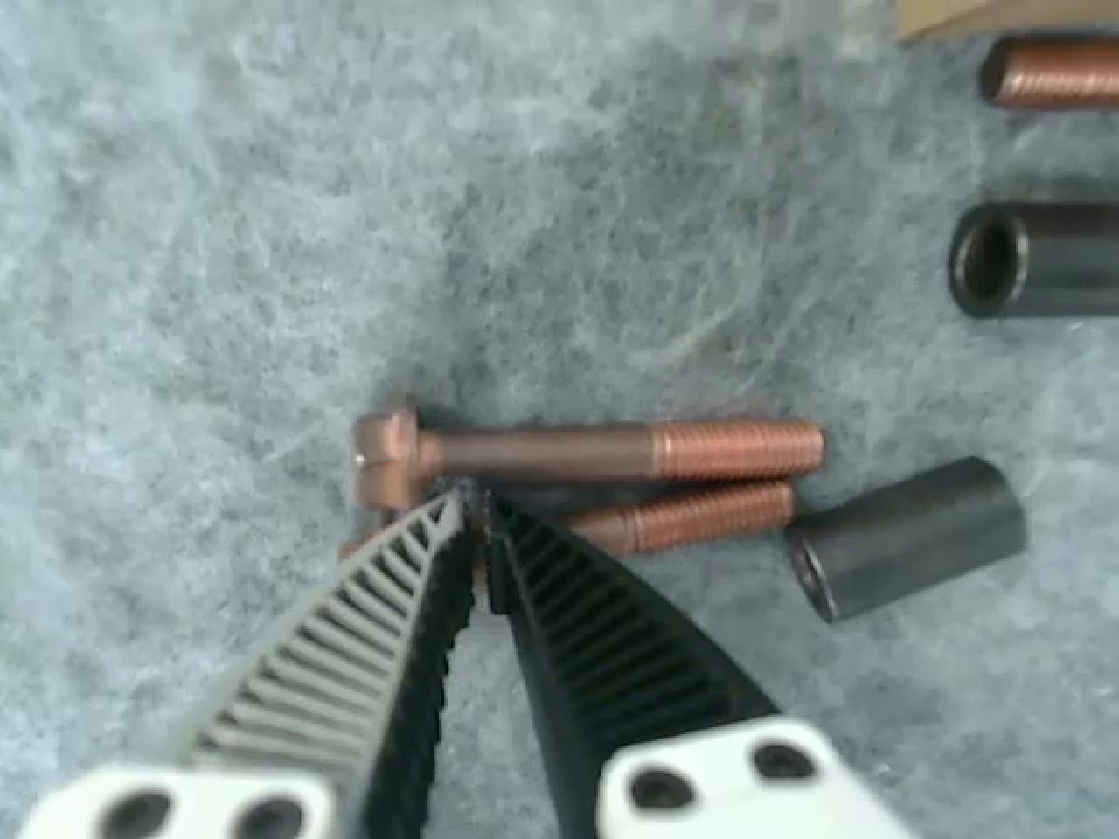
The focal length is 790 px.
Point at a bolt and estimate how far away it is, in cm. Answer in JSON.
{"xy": [397, 458], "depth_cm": 12.0}
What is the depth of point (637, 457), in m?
0.125
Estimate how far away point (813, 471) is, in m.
0.133
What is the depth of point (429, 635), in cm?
9.7
